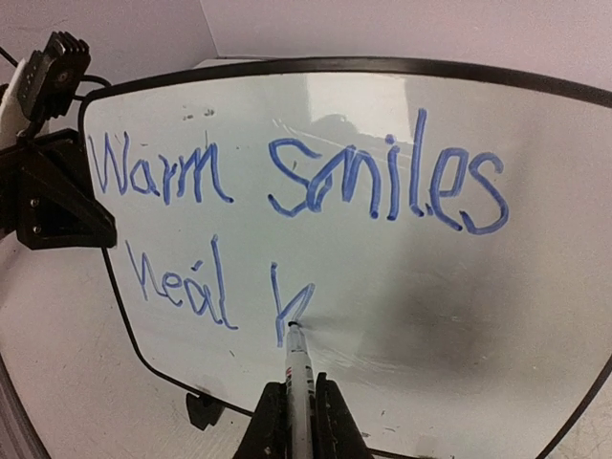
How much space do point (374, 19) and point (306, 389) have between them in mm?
591

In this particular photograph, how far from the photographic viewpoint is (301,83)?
109 millimetres

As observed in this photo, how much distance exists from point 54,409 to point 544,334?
16.02 inches

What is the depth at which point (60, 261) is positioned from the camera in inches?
14.72

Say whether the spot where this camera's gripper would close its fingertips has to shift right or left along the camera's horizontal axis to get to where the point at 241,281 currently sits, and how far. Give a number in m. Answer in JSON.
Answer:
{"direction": "left", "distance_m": 0.030}

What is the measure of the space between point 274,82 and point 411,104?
0.050 meters

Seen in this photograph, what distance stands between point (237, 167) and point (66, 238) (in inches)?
5.63

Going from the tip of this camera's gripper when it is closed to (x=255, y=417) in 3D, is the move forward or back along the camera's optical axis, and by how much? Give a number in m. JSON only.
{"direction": "back", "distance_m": 0.021}

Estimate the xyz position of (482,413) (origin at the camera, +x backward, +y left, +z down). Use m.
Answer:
(-0.133, -0.094, 0.092)

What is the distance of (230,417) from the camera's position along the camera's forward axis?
0.738 feet

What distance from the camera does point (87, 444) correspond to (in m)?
0.218

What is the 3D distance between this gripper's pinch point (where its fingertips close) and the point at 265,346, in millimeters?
79

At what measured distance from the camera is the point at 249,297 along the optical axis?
6.27 inches

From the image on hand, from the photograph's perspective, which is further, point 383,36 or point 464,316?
point 383,36

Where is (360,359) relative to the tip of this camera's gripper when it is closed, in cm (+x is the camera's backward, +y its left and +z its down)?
(-5.3, -2.7, 0.9)

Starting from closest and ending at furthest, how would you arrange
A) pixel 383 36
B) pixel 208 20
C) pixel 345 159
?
pixel 345 159 → pixel 383 36 → pixel 208 20

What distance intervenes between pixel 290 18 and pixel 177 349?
0.636 meters

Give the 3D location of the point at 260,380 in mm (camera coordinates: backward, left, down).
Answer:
(-183, 23, 88)

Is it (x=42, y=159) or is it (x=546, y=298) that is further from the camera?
(x=42, y=159)

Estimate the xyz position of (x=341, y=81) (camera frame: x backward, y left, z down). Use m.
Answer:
(-0.104, -0.015, -0.052)

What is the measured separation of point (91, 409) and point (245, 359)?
20.1cm

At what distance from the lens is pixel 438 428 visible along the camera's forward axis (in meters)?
0.148

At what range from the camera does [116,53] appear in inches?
21.59

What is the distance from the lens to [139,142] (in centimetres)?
14.9

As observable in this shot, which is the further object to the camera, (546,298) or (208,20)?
(208,20)

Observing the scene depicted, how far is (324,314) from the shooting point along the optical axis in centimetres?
14.5

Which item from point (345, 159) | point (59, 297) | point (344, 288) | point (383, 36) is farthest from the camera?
point (383, 36)
